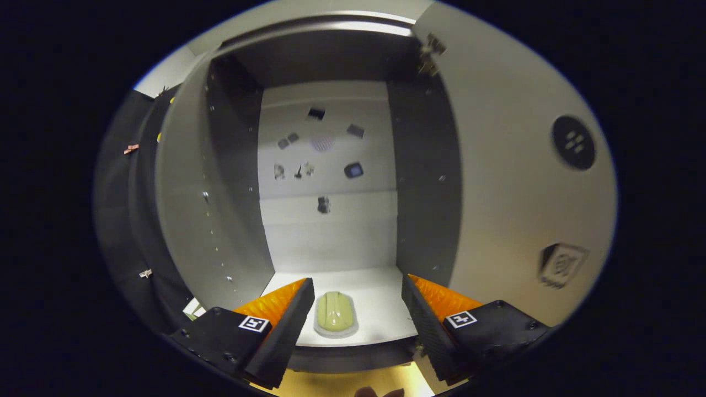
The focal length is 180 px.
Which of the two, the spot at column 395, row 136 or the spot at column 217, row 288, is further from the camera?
the spot at column 395, row 136
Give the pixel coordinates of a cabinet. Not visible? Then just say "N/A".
column 331, row 231
